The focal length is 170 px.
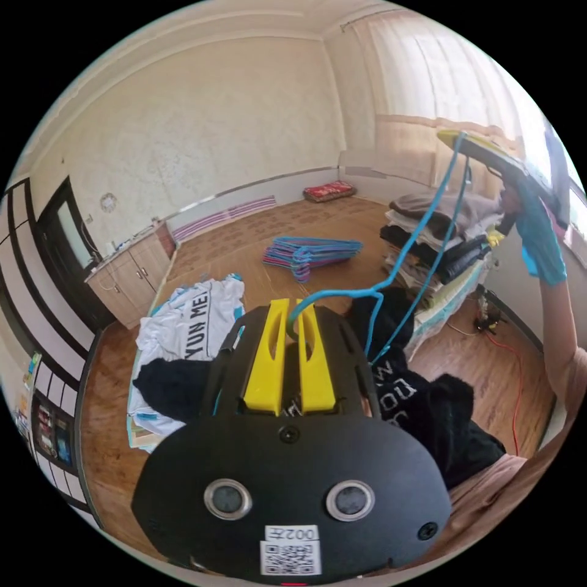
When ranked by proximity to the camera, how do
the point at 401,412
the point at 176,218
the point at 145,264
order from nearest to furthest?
the point at 401,412, the point at 145,264, the point at 176,218

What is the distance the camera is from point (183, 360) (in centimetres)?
48.6

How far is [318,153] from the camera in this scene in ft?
5.62

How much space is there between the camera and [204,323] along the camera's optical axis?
0.64 m

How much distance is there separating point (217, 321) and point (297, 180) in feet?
6.48

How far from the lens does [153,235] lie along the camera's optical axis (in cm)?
121.6

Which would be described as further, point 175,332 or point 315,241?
point 315,241

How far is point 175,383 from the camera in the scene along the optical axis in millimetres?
412

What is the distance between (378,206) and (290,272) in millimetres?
1258

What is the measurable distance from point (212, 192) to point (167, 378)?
189.7cm

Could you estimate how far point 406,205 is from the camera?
463 millimetres

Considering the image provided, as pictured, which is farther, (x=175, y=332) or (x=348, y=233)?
(x=348, y=233)

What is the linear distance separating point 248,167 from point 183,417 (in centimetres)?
216.2

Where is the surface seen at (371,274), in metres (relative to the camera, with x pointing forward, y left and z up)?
(0.702, -0.323, 0.100)

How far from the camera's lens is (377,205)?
4.712 feet

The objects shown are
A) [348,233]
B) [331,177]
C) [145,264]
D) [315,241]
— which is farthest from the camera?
[331,177]

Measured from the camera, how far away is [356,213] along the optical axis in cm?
131.1

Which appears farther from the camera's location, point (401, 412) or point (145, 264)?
point (145, 264)

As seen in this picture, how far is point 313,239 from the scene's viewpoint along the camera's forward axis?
799 millimetres

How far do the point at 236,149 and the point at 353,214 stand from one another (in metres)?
1.44

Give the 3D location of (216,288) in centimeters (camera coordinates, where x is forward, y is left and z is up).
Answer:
(78.8, 39.0, 4.7)

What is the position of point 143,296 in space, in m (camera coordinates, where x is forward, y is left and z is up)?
(1.452, 1.689, 0.019)

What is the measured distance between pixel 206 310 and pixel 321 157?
2230mm
